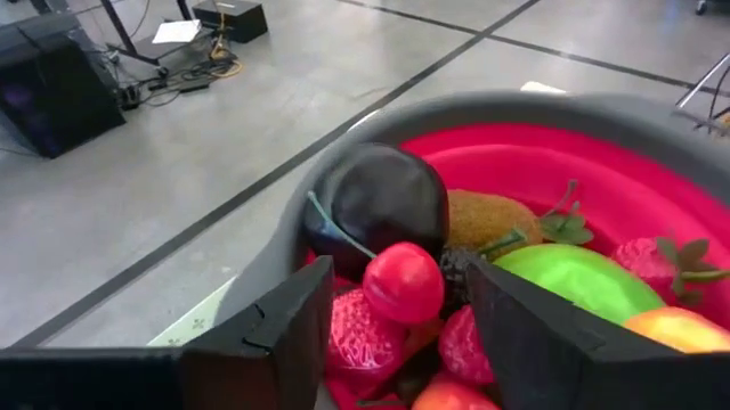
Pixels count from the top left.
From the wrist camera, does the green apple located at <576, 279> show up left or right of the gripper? From the hand's current position, the green apple located at <576, 279> is to the right.
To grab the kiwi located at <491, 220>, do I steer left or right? To line up with the kiwi located at <491, 220>, the gripper must shift right.
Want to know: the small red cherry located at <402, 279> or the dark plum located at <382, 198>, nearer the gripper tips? The hand is nearer to either the small red cherry located at <402, 279> or the dark plum located at <382, 198>, and that one is the small red cherry.
